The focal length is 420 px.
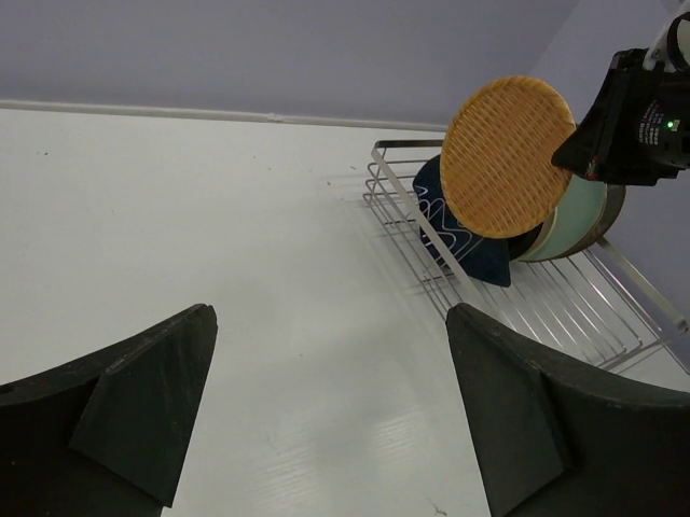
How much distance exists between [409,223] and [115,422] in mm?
601

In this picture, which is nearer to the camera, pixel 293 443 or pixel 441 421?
pixel 293 443

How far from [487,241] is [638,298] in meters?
0.408

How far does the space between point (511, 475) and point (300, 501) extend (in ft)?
1.091

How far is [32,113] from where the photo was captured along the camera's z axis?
559 millimetres

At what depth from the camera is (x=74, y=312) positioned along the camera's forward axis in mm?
411

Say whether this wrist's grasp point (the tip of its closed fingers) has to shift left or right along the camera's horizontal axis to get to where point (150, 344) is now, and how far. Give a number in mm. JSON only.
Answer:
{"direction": "left", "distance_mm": 43}

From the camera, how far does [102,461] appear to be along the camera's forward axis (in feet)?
0.270

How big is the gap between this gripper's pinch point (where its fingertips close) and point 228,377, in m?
0.310

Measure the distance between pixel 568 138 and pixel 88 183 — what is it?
0.542 meters

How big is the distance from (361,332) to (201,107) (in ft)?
1.542

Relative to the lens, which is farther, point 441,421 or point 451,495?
point 441,421

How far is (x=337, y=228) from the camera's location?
2.009 ft

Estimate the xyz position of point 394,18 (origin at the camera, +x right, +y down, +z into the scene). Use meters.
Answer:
(0.077, -0.414, 0.703)

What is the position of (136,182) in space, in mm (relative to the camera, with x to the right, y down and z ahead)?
(-274, -106, 542)

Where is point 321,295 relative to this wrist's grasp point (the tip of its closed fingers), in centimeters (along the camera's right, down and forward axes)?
(-2.7, 2.2, 37.6)

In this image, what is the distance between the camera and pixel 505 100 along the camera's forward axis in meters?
0.461

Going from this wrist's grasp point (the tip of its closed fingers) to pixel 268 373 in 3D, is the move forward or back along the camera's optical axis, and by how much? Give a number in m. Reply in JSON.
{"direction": "forward", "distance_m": 0.289}

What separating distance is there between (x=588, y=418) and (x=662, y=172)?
0.360m

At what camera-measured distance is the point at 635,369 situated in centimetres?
63.3

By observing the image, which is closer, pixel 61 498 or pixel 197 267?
pixel 61 498

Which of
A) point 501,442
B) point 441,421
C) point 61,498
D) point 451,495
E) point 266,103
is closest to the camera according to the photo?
point 61,498

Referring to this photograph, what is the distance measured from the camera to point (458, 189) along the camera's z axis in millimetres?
519

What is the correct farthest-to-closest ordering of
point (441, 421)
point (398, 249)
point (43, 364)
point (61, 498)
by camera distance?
point (398, 249), point (441, 421), point (43, 364), point (61, 498)

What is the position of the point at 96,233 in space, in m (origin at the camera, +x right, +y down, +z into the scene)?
(-0.286, -0.036, 0.475)

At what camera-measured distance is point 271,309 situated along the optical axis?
48.8cm

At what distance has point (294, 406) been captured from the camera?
1.396ft
